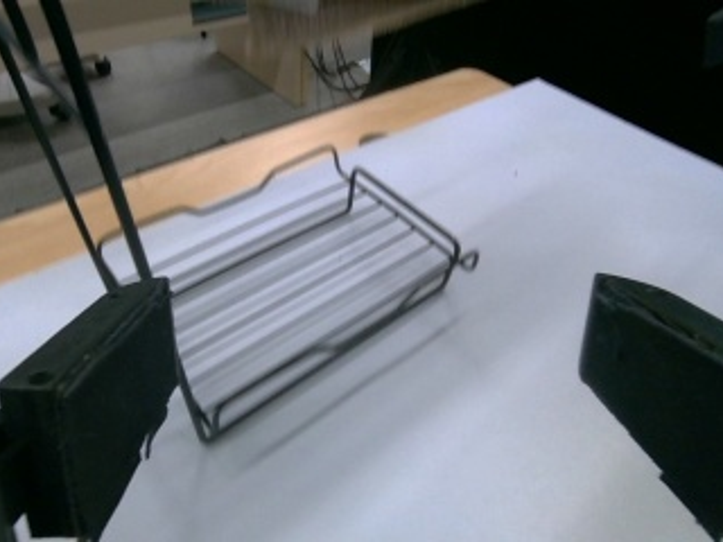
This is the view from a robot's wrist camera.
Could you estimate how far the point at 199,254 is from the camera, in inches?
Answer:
14.2
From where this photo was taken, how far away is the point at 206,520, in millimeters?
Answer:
237
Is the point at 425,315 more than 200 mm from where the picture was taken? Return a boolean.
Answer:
True
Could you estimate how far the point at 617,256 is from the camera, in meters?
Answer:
0.413
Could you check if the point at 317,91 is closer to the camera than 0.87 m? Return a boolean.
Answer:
False
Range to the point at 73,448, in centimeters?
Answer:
5.9
